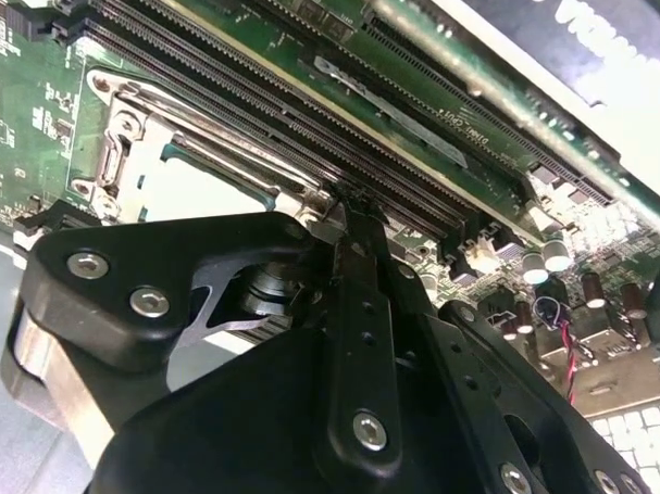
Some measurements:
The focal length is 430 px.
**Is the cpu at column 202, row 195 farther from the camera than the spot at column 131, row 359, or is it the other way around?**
The cpu at column 202, row 195.

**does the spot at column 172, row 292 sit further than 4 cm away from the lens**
Yes.

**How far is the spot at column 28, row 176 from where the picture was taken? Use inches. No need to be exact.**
7 in.

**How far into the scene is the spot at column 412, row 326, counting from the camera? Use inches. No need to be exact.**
4 in.

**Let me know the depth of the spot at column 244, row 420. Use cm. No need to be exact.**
6 cm.

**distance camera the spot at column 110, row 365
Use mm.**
68 mm.

